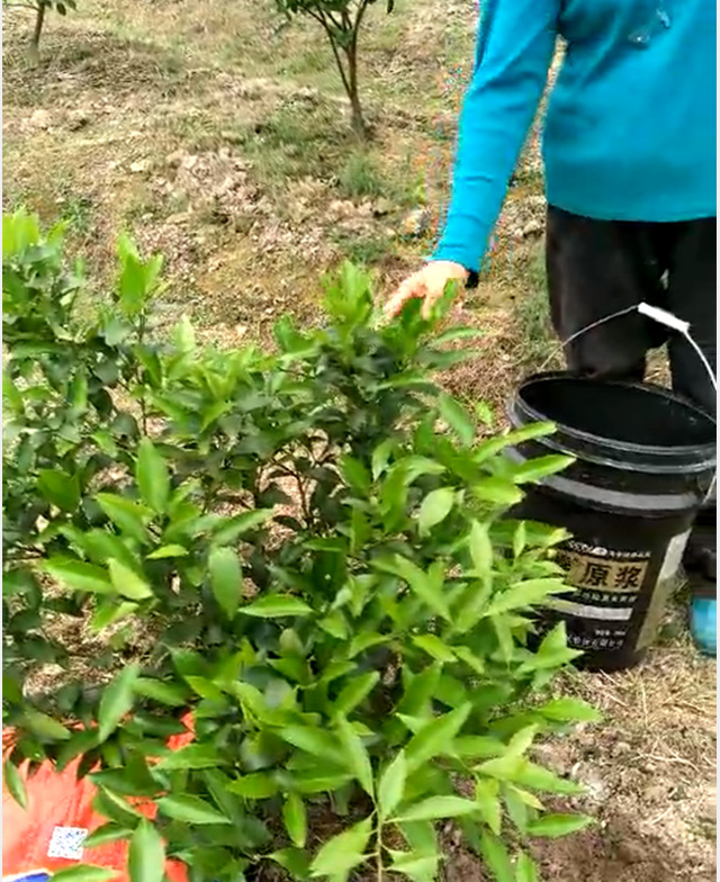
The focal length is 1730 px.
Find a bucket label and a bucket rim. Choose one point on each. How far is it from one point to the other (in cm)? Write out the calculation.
Bucket label: pixel (600, 593), depth ≈ 257.6 cm
Bucket rim: pixel (626, 446), depth ≈ 241.9 cm
Gap in the image plane ≈ 22.1 cm
Depth gap = 257.6 − 241.9 = 15.7 cm
Total distance = √(gap in the image plane² + depth gap²) = √(22.1² + 15.7²) = 27.1 cm
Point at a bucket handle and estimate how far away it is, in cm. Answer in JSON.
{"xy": [659, 318], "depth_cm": 248.2}
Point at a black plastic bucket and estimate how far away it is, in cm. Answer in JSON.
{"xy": [615, 504], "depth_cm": 245.7}
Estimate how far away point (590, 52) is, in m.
2.446
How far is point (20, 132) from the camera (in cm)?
466.9
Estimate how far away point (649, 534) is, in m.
2.505
